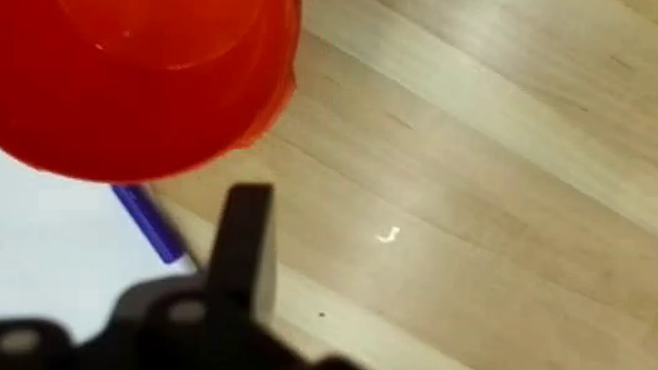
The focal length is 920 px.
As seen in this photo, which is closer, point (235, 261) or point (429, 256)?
point (235, 261)

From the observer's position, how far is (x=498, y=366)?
0.448m

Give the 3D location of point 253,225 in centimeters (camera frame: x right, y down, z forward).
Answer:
(-1.1, 0.6, 13.9)

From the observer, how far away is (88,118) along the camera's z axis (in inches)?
14.60

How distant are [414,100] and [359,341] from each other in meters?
0.126

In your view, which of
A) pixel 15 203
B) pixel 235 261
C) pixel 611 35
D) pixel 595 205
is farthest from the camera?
pixel 15 203

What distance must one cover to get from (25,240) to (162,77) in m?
0.111

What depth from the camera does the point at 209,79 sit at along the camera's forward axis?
39.1cm

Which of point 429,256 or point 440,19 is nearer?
point 440,19

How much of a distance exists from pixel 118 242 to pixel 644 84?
250 millimetres

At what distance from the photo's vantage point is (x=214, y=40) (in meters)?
0.396

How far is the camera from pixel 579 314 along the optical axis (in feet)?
1.419

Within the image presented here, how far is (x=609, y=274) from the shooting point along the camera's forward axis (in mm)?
423

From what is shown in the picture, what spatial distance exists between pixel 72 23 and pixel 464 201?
0.189 m

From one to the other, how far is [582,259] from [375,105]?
0.119 metres

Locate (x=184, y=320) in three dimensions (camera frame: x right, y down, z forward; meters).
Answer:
(-0.017, 0.016, 0.112)

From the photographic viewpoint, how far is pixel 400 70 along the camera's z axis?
39.4 cm

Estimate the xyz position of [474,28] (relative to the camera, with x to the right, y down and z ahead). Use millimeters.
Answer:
(62, -66, 383)

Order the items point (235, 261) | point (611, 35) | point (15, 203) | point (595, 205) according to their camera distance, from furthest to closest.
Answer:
point (15, 203) > point (595, 205) > point (611, 35) > point (235, 261)

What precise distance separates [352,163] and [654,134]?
13.3 centimetres

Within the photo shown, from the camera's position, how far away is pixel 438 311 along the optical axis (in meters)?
0.440

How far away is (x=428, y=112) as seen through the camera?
40.0cm

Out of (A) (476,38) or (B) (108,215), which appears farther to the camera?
(B) (108,215)
